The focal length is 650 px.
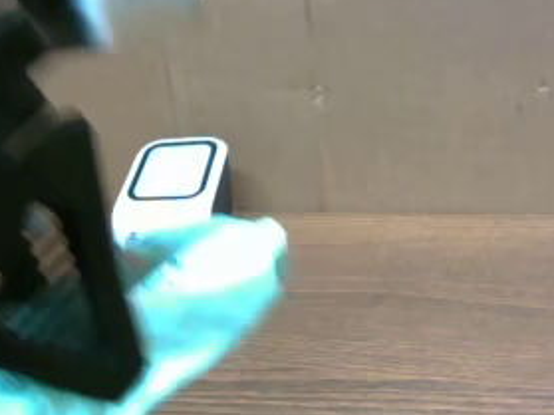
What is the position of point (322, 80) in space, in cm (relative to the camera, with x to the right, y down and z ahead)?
(4.1, -11.8, 61.5)

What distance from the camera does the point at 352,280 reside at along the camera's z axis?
525 mm

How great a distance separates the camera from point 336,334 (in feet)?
1.497

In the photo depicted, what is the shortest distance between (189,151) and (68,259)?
44.5cm

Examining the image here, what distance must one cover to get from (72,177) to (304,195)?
1.708 feet

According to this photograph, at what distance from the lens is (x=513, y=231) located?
1.892 ft

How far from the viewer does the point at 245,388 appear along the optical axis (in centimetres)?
40.7

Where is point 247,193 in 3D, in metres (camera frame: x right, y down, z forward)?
(-0.032, -0.014, 0.683)

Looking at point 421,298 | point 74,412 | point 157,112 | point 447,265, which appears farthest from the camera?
point 157,112

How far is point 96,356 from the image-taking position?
0.171 m

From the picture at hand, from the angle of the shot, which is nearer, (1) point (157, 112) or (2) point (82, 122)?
(2) point (82, 122)

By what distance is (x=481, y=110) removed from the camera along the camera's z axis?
586mm

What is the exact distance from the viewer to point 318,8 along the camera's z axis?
0.591 meters

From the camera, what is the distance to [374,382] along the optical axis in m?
0.403

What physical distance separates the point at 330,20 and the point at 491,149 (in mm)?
185

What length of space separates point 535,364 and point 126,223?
0.331m

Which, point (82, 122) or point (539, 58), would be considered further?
point (539, 58)

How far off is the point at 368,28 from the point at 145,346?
17.98 inches

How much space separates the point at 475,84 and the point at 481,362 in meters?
0.269

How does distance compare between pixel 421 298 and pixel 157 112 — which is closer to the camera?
pixel 421 298

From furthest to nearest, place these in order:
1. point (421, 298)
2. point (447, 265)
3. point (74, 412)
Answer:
1. point (447, 265)
2. point (421, 298)
3. point (74, 412)

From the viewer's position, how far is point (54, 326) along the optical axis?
0.162 metres

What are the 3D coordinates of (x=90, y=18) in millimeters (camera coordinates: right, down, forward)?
(-49, -50, 170)
